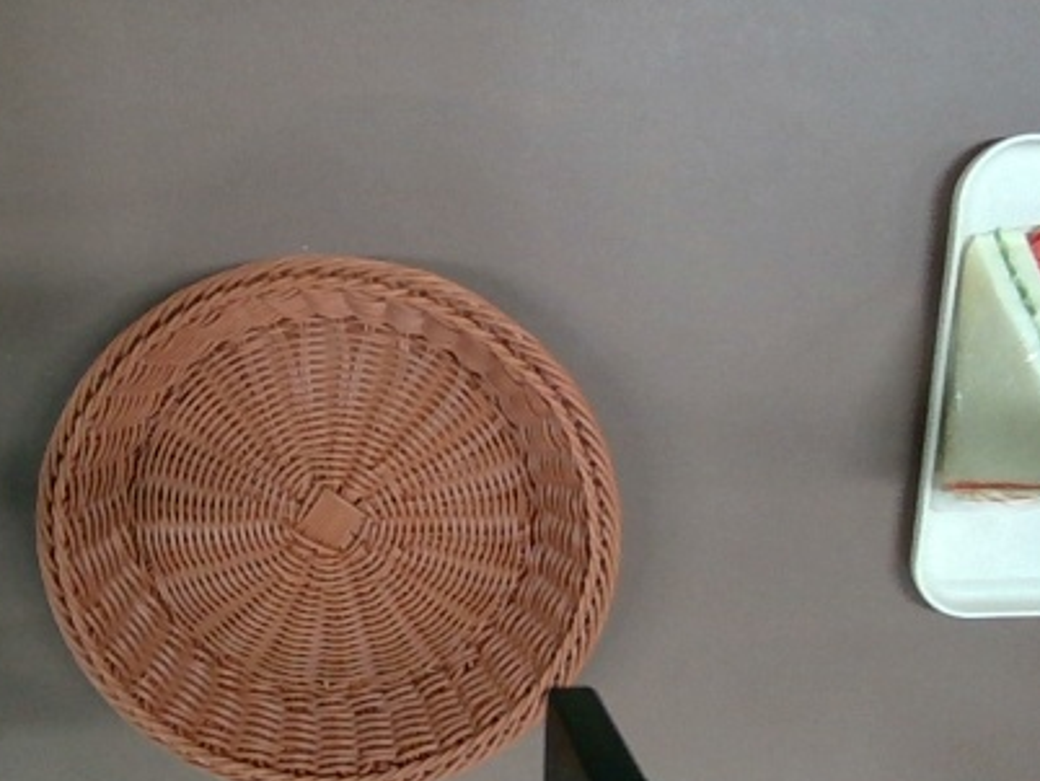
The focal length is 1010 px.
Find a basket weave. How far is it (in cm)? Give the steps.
Position in the image: (327, 515)
Edge pixels: (40, 526), (617, 526)
Span in pixels = 617 - 40 = 577 px
Physical span ≈ 28.9 cm
Depth = focal length × physical span / span in pixels = 1010 × 28.9 / 577 = 50.6 cm
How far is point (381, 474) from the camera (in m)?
0.541
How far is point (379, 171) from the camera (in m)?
0.515
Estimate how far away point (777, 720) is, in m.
0.590
